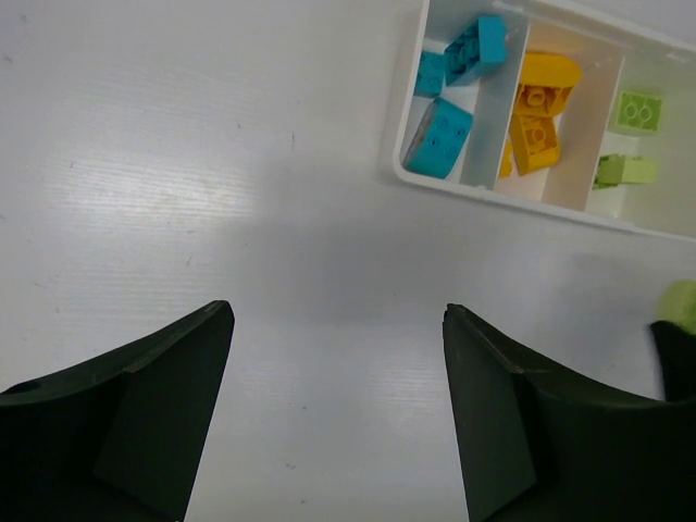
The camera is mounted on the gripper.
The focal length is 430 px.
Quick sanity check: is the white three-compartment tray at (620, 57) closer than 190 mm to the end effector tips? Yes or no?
No
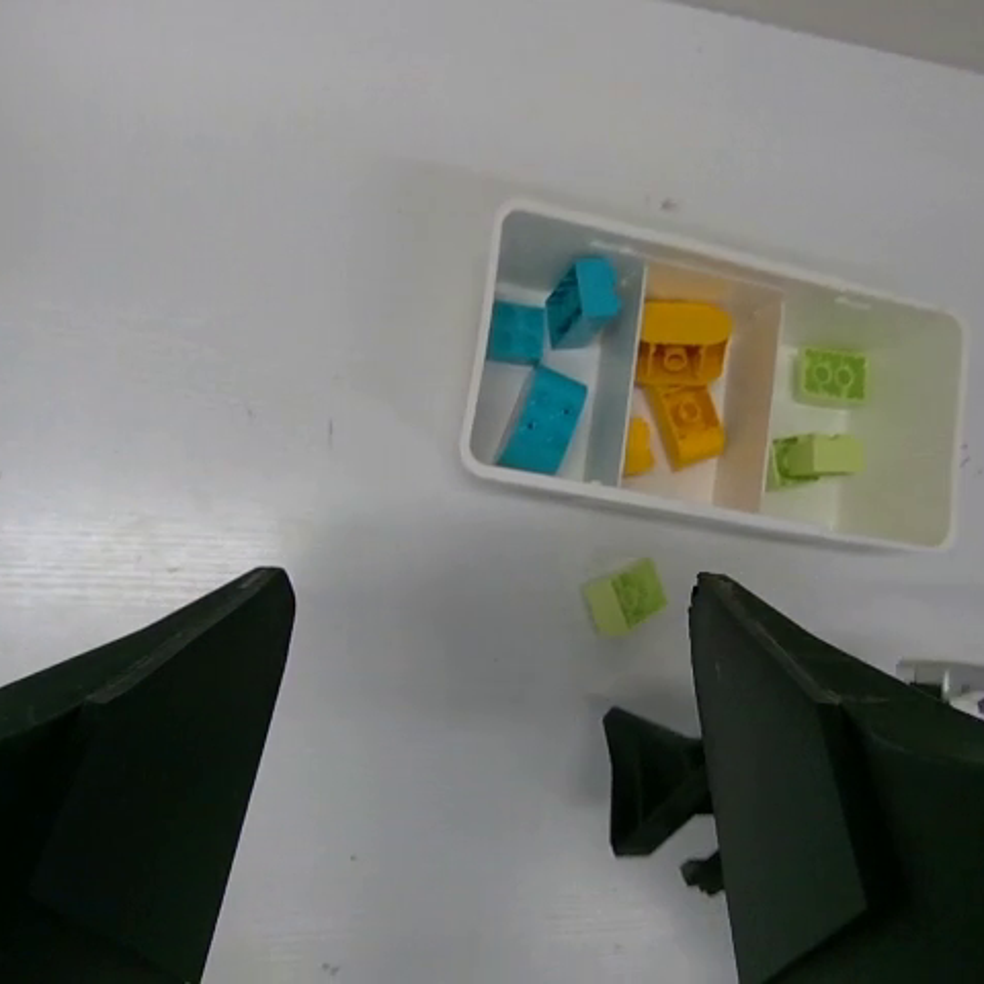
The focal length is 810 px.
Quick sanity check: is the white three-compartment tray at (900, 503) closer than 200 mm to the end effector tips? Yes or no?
No
